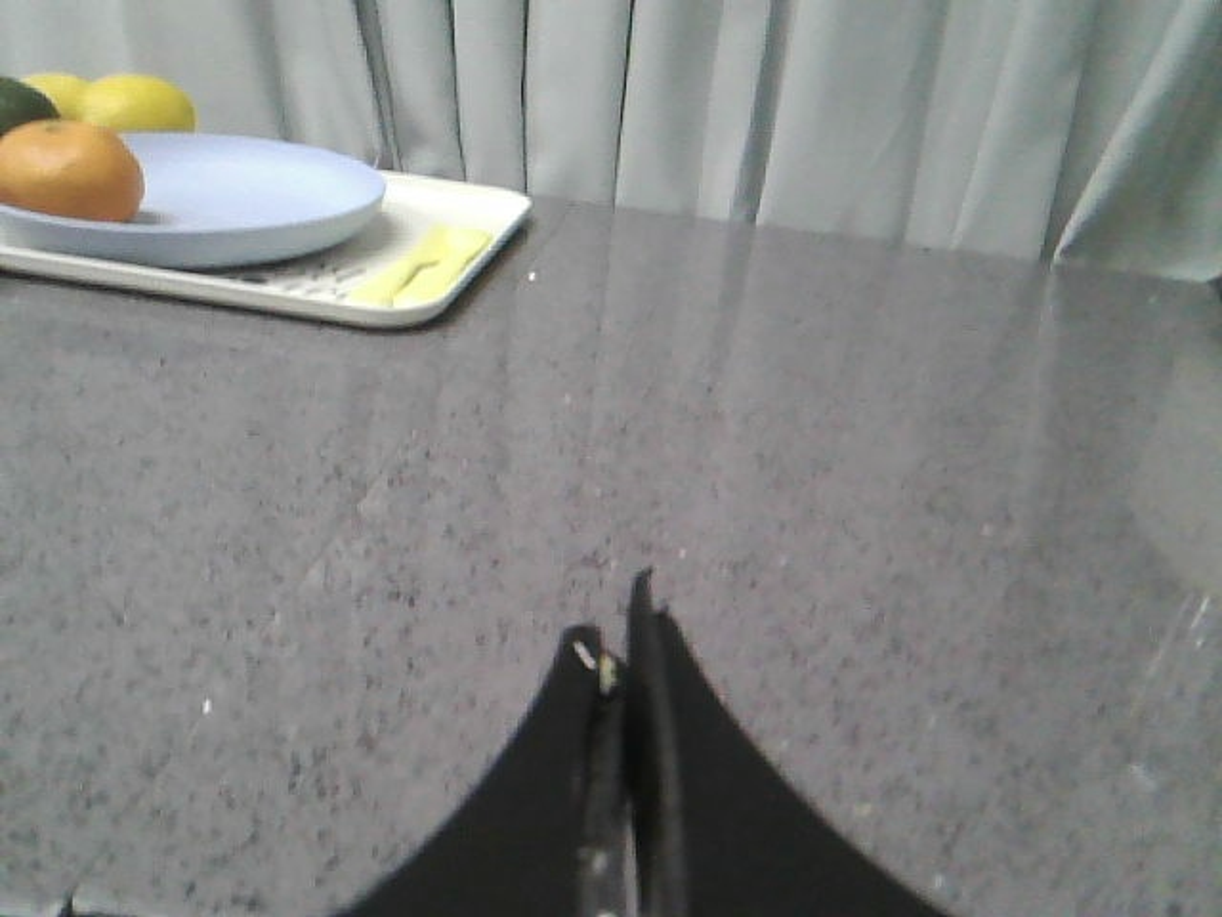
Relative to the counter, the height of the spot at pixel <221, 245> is 2.3 centimeters.
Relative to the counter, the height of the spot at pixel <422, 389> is 0.0 centimeters.
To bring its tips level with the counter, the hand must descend 9.9 centimeters.
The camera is 18.1 centimeters above the counter.
